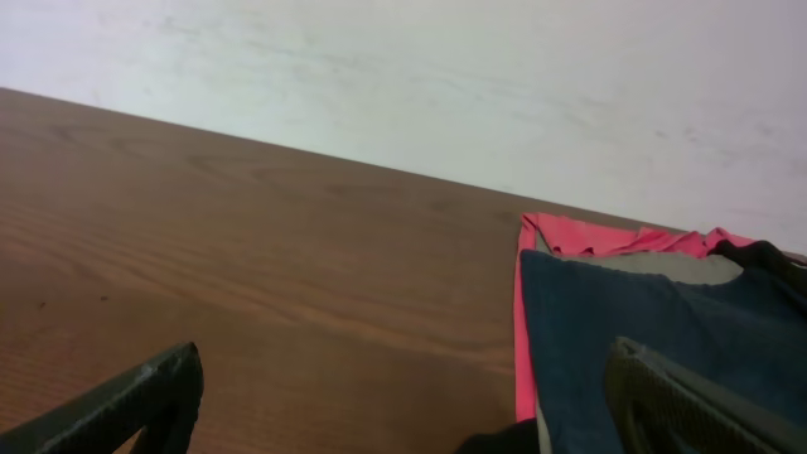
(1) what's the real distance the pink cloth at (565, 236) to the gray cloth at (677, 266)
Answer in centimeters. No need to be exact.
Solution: 13 cm
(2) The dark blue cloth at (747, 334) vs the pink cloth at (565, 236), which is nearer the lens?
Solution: the dark blue cloth
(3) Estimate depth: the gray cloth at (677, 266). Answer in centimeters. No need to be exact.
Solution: 46 cm
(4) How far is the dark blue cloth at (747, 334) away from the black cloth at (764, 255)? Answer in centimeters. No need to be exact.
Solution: 17 cm
